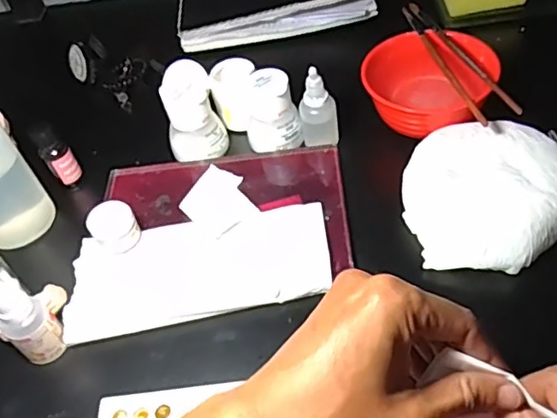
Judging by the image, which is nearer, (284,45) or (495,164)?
(495,164)

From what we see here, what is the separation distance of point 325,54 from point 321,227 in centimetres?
26.1

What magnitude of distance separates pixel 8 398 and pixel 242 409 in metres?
0.225

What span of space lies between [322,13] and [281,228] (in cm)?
28.1

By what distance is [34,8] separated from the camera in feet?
2.416

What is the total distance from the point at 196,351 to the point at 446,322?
197mm

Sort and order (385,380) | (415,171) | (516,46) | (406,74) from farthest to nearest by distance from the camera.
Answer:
(516,46), (406,74), (415,171), (385,380)

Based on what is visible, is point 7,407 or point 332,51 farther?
point 332,51

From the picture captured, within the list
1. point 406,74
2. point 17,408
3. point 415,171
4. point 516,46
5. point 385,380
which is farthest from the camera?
point 516,46

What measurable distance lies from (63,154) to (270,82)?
0.187 m

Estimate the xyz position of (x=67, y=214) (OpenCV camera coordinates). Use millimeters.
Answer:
(-182, 5, 520)

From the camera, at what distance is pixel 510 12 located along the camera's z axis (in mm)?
594

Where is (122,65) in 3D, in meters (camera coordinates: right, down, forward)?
(-0.158, -0.146, 0.618)

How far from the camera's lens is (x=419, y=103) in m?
0.512

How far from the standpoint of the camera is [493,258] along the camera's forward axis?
0.391m

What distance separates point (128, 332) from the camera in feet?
1.366

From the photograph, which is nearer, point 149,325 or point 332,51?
point 149,325

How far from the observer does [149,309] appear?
1.387 feet

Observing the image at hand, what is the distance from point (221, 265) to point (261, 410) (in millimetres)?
194

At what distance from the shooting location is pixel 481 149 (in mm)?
436

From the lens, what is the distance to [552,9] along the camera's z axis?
608 mm

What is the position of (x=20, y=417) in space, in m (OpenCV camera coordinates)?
(-0.171, 0.139, 0.394)

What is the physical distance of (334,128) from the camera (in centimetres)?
51.3
